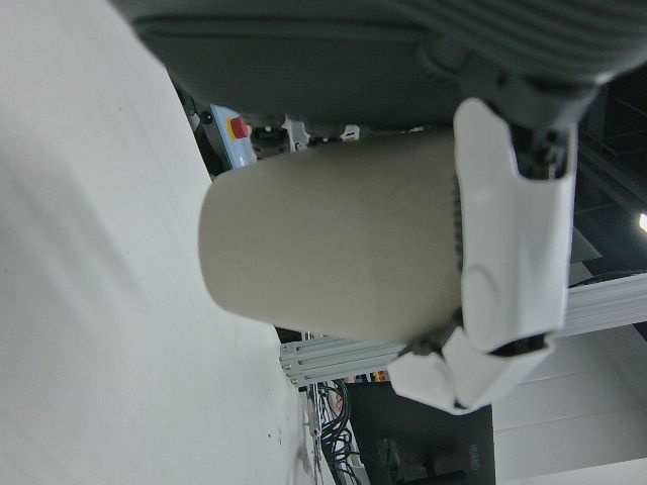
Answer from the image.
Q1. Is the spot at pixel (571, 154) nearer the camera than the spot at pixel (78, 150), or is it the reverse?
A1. The spot at pixel (571, 154).

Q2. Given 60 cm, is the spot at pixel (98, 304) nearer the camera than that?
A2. Yes.

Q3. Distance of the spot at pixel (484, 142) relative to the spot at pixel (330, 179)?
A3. 4.6 cm.

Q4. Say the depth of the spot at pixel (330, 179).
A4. 11.5 cm.

